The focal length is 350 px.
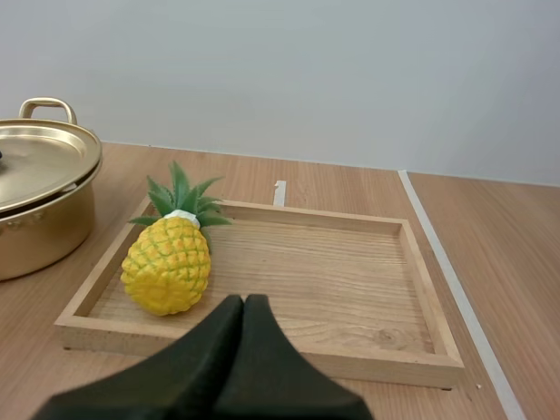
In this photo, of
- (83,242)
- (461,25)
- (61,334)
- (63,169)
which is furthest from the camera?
(461,25)

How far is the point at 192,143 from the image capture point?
483mm

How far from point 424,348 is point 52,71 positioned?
508 mm

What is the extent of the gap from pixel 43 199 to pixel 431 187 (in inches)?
16.44

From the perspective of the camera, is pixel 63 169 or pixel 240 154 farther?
pixel 240 154

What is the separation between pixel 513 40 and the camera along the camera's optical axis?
0.382 m

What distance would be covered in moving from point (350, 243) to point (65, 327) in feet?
0.770

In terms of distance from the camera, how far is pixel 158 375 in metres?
0.061

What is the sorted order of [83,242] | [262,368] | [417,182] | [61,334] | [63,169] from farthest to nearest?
[417,182] > [83,242] > [63,169] > [61,334] > [262,368]

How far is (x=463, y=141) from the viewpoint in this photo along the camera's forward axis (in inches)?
17.80

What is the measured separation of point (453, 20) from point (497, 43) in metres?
0.059

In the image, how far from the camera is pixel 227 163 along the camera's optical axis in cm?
46.4

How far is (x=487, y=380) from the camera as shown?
23.4 centimetres

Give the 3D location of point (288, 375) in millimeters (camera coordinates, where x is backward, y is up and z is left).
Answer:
(-63, -30, -1)

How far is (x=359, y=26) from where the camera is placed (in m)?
0.385

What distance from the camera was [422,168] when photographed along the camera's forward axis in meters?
0.478

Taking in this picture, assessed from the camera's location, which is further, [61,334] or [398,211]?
[398,211]

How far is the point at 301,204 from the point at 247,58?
0.601 ft

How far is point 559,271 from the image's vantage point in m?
0.332

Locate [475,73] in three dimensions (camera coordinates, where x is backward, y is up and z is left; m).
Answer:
(-0.404, 0.159, -0.228)

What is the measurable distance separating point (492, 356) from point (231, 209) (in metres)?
0.248

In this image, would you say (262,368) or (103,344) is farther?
(103,344)

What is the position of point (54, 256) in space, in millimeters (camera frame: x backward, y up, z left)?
(-290, -38, 186)
